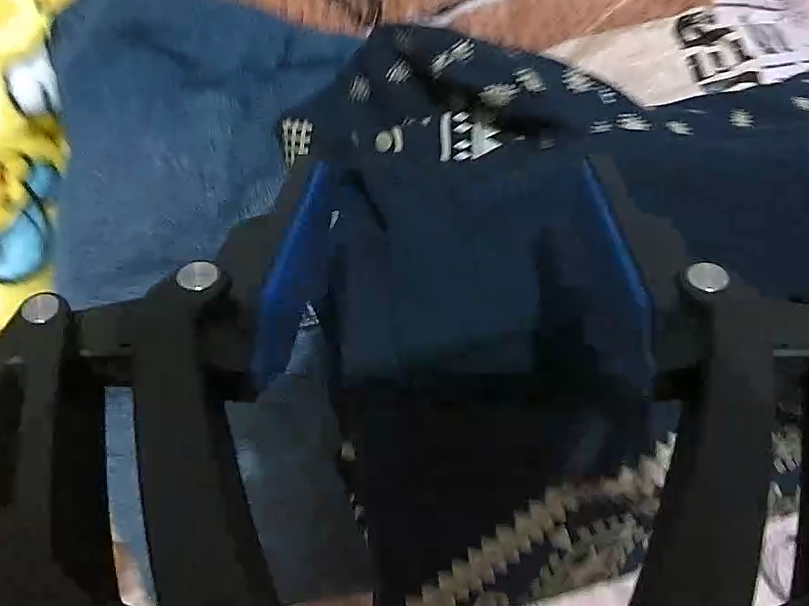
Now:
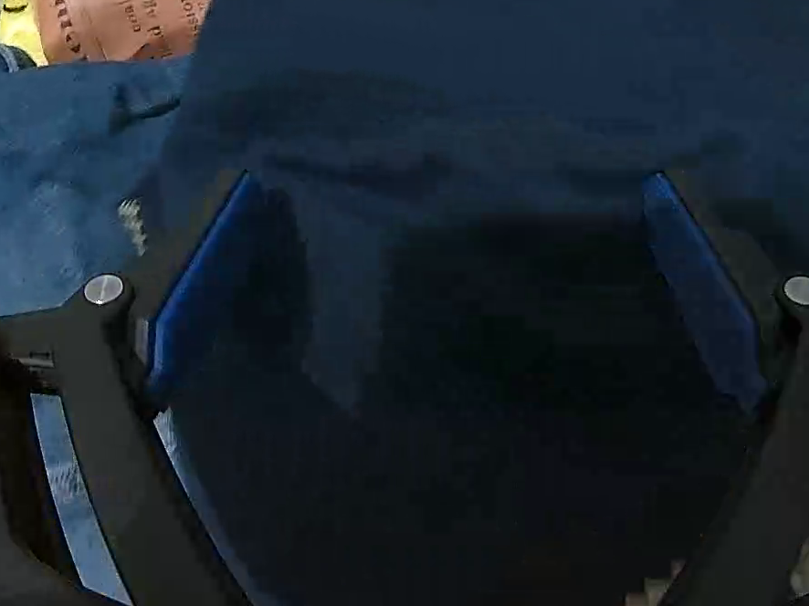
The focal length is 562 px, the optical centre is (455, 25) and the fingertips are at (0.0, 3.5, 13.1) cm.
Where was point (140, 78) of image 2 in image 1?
[301, 37]
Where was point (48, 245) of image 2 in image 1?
[200, 139]
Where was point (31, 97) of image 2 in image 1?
[211, 17]
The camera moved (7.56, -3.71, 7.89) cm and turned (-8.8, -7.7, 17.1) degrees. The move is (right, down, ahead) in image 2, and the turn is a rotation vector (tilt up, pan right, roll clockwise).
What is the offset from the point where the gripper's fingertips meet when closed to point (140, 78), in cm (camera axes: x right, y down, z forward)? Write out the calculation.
Match in image 1: (301, 37)
Lens distortion: too large to triangulate
Estimated depth: about 17.6 cm
Right of the camera: about -11.2 cm
Down from the camera: about 1.9 cm
Offset = (right, down, depth) - fingertips = (-11.2, 1.9, 17.6) - (0.0, 3.5, 13.1) = (-11.2, -1.6, 4.5) cm
Is that point where the fingertips would close? no
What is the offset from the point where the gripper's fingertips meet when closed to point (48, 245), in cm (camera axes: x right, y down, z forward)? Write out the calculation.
Match in image 1: (200, 139)
Lens distortion: too large to triangulate
Estimated depth: about 13.7 cm
Right of the camera: about -13.3 cm
Down from the camera: about 7.2 cm
Offset = (right, down, depth) - fingertips = (-13.3, 7.2, 13.7) - (0.0, 3.5, 13.1) = (-13.3, 3.7, 0.6) cm
Is that point where the fingertips would close? no
